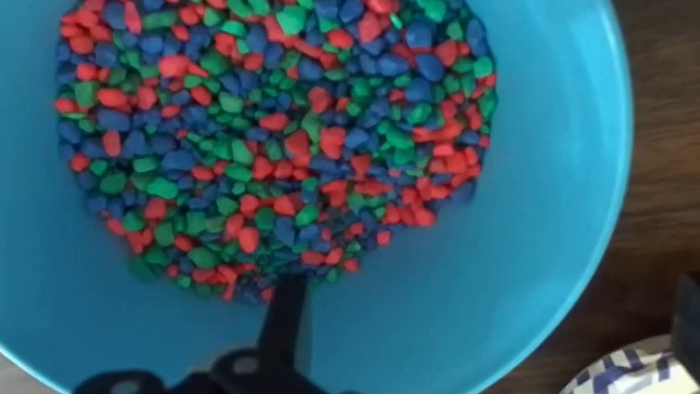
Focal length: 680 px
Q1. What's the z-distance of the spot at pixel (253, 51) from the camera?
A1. Roughly 19.3 centimetres

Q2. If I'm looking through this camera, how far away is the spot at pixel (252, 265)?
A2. Roughly 22.4 centimetres

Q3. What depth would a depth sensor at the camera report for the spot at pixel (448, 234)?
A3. Roughly 21.3 centimetres

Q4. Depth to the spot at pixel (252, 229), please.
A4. Roughly 21.3 centimetres

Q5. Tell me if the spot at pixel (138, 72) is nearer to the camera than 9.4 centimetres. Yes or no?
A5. No

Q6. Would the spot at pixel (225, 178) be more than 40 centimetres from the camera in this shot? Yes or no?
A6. No

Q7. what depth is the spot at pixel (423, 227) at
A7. Roughly 22.0 centimetres

